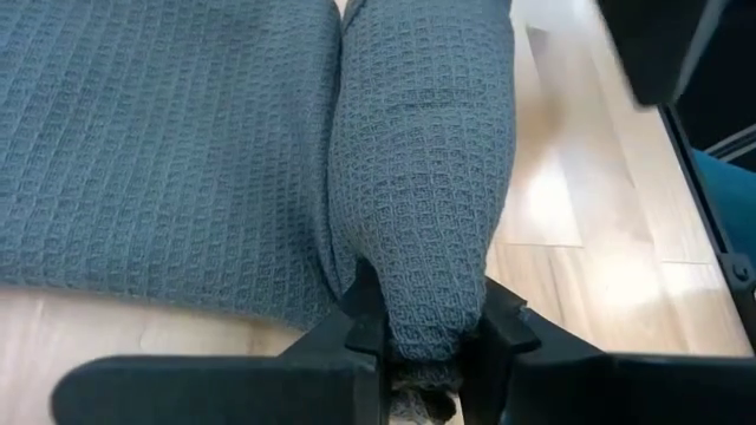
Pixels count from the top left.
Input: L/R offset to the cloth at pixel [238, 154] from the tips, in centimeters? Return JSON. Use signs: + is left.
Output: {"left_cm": 5.8}
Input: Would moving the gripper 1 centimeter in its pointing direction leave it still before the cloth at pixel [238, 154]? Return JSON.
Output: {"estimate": true}
